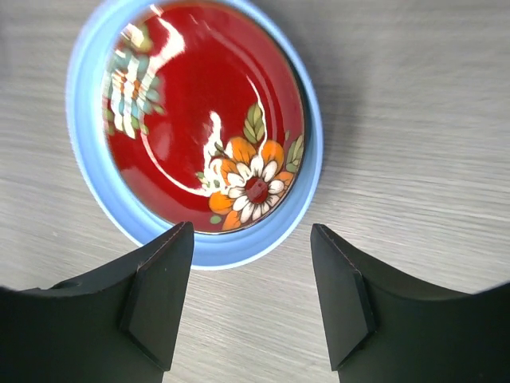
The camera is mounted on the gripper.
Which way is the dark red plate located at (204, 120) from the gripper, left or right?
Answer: Confirmed: left.
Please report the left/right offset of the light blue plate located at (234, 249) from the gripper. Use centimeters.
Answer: Something like 1.4 cm left.
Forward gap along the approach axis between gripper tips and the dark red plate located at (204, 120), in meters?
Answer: About 0.097 m.
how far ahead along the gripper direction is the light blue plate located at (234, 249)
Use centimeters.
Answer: Something like 3.5 cm.
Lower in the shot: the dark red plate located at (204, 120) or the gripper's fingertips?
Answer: In the shot, the gripper's fingertips appear lower than the dark red plate located at (204, 120).
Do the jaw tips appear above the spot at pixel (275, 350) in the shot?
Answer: Yes.
